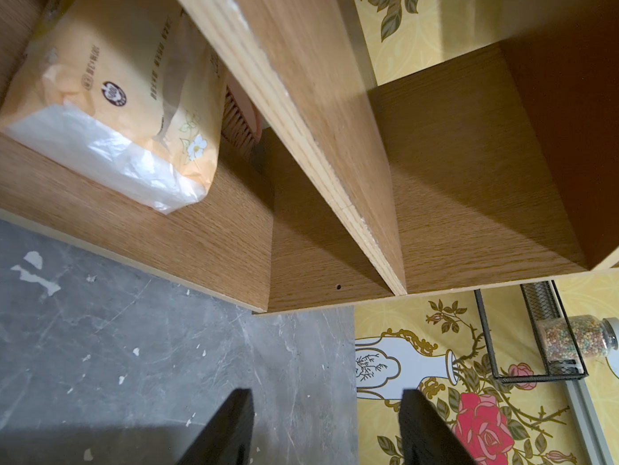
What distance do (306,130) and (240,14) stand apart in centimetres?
3.7

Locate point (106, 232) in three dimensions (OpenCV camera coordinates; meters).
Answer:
(-0.123, 0.000, 0.187)

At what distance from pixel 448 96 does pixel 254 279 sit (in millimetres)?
290

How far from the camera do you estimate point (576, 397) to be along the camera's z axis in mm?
498

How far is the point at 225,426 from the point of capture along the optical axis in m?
0.07

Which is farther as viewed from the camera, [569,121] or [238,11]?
[569,121]

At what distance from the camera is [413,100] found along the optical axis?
0.36 meters

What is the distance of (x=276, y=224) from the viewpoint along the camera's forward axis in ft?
1.22

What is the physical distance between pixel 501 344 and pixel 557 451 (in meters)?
0.18

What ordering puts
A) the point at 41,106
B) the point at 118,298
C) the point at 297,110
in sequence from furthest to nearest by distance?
the point at 118,298
the point at 41,106
the point at 297,110

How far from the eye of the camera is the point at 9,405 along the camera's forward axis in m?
0.15

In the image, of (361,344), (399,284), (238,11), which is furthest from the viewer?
(361,344)

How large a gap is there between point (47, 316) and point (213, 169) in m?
0.12

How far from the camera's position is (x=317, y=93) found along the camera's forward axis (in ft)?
0.38

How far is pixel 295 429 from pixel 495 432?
16.78 inches

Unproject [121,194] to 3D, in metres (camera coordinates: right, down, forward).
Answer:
(-0.123, -0.023, 0.201)

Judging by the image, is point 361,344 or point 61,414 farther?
point 361,344

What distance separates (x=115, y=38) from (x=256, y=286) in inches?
8.75

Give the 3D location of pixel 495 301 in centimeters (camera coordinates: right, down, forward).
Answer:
(41.1, 14.4, 63.8)

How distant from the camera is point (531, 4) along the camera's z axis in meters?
0.25

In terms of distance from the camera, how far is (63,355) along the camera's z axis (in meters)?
0.17

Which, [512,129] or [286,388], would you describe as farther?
[286,388]

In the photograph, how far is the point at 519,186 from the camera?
266mm
